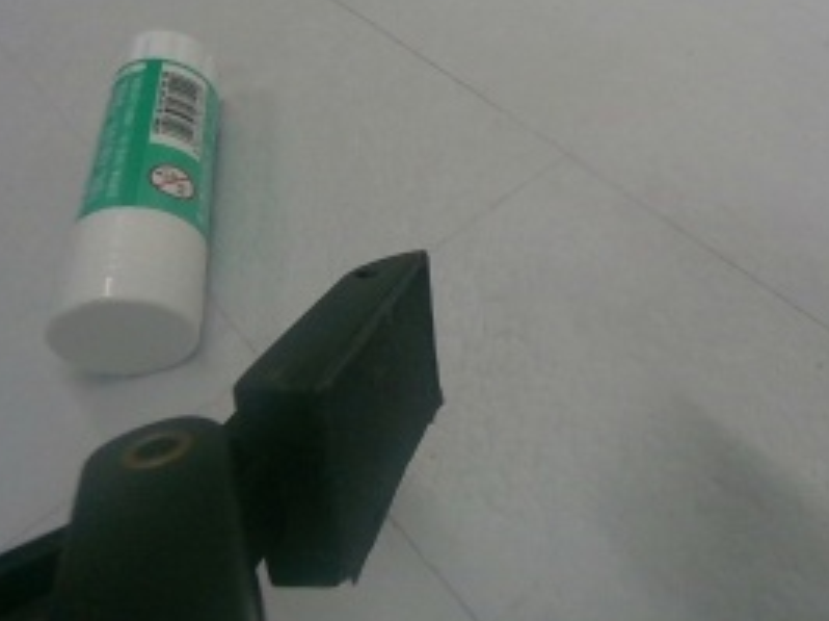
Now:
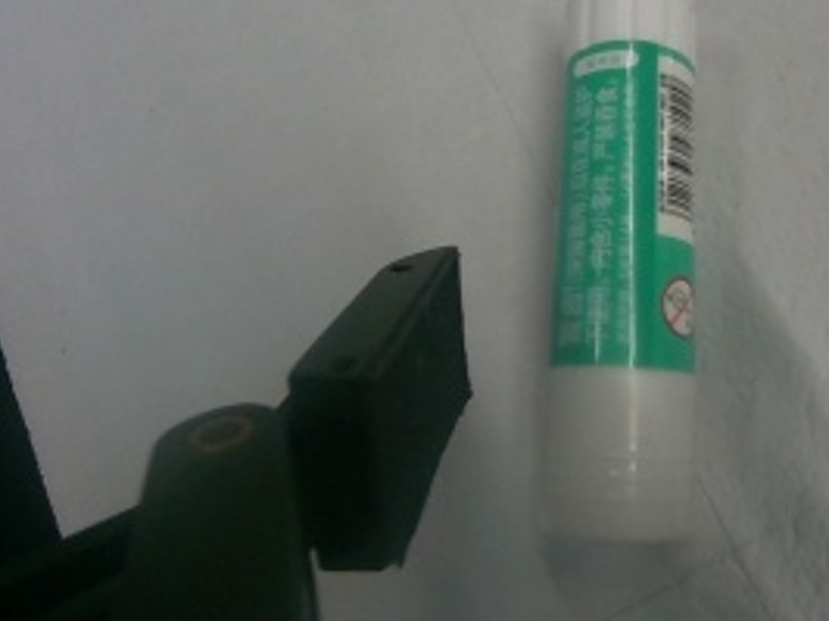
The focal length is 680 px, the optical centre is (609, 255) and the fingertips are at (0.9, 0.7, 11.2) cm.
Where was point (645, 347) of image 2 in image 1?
[128, 196]
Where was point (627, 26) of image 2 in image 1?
[143, 52]
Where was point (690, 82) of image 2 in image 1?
[198, 81]
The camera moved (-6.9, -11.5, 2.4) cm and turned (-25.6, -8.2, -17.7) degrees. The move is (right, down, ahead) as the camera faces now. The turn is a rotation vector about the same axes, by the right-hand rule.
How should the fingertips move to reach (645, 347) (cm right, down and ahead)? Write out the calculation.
Match in image 1: (128, 196)
Lens distortion: small
Corrected for the turn = (128, 196) rotated by (25.6, 8.2, 17.7) degrees = (276, -277)
Disparity in y = -277 − 347 = -624 px
Pixels from centre = -277 − 255 = -532 px
Depth = (focal length × move down − pixels from centre × move ahead) ÷ disparity = (680 × (-11.5) − (-532) × 2.4) ÷ (-624) = (-7820 − (-1276.8)) ÷ (-624) = -6543.2 ÷ (-624) = 10.5 cm
Right of the camera = (x − centre x) × depth ÷ focal length = (645 − 609) × 10.5 ÷ 680 = 0.6 cm
Down from the camera = (y − centre y) × depth ÷ focal length = (347 − 255) × 10.5 ÷ 680 = 1.4 cm
Offset = (right, down, depth) − fingertips = (0.6, 1.4, 10.5) − (0.9, 0.7, 11.2) = (-0.3, 0.7, -0.7) cm
Between the fingers? yes
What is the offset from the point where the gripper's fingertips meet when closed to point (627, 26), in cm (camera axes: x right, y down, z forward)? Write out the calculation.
Match in image 1: (143, 52)
Lens distortion: small
Corrected for the turn = (143, 52) rotated by (25.6, 8.2, 17.7) degrees = (301, -487)
Disparity in y = -487 − 26 = -513 px
Pixels from centre = -487 − 255 = -742 px
Depth = (focal length × move down − pixels from centre × move ahead) ÷ disparity = (680 × (-11.5) − (-742) × 2.4) ÷ (-513) = (-7820 − (-1780.8)) ÷ (-513) = -6039.2 ÷ (-513) = 11.8 cm
Right of the camera = (x − centre x) × depth ÷ focal length = (627 − 609) × 11.8 ÷ 680 = 0.3 cm
Down from the camera = (y − centre y) × depth ÷ focal length = (26 − 255) × 11.8 ÷ 680 = -4.0 cm
Offset = (right, down, depth) − fingertips = (0.3, -4.0, 11.8) − (0.9, 0.7, 11.2) = (-0.6, -4.7, 0.6) cm
Between the fingers? no
